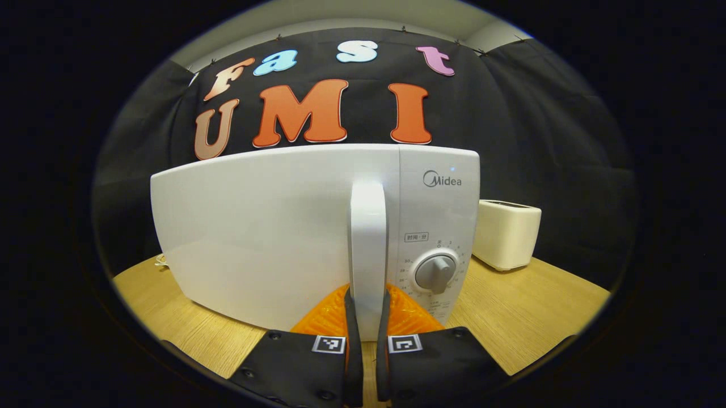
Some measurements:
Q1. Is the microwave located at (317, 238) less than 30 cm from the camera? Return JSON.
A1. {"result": true}

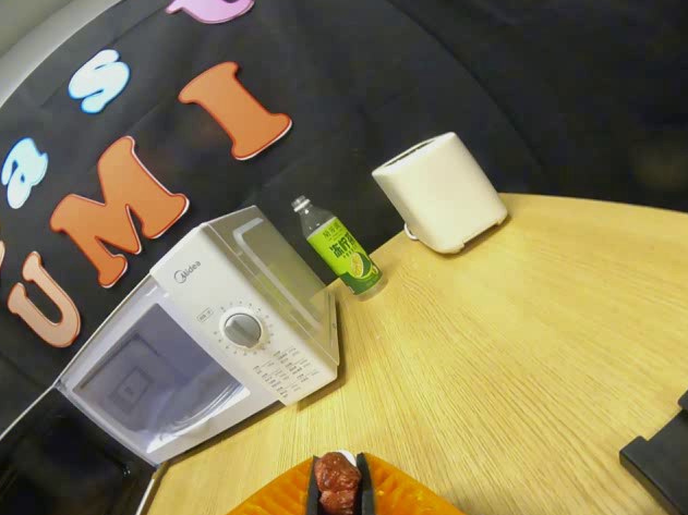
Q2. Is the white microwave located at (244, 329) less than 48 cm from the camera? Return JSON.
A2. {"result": true}

